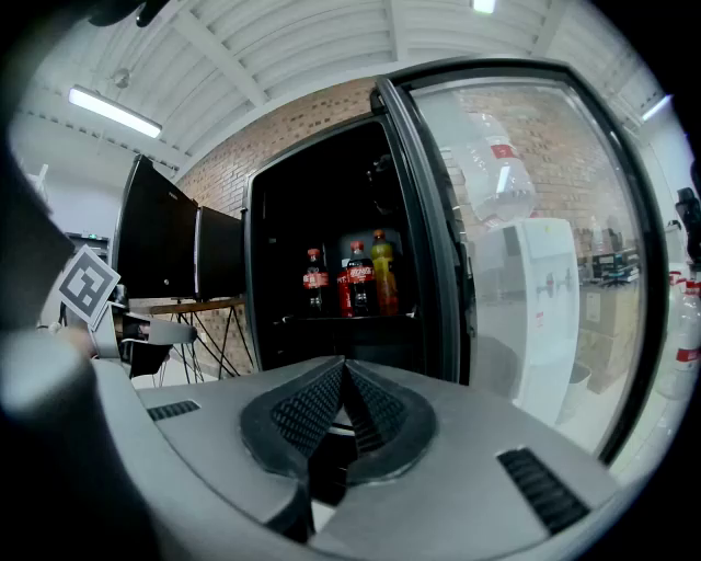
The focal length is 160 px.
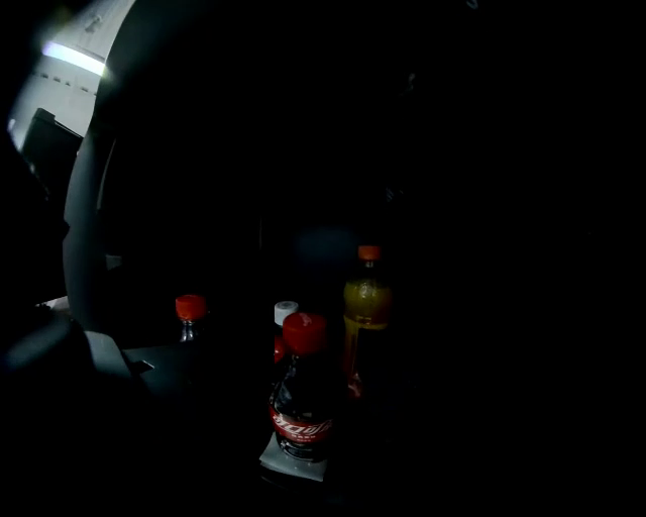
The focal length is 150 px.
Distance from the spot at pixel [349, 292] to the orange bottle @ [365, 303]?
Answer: 0.9 inches
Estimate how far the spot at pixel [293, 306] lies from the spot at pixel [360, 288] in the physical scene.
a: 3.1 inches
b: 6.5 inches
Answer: a: 3.1 inches
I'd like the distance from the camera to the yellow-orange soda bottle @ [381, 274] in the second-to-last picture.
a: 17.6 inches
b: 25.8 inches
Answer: a: 17.6 inches
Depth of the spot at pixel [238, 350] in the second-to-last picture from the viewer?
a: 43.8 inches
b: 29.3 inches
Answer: a: 43.8 inches
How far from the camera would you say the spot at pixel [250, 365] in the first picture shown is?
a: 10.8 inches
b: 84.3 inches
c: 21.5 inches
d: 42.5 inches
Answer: d: 42.5 inches
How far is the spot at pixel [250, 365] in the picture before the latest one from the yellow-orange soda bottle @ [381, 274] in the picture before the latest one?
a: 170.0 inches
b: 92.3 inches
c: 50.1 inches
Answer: c: 50.1 inches
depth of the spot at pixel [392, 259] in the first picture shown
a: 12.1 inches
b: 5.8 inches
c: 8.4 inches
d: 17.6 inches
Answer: d: 17.6 inches
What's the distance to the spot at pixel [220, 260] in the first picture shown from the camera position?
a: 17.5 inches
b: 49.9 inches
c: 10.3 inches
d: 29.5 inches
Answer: d: 29.5 inches
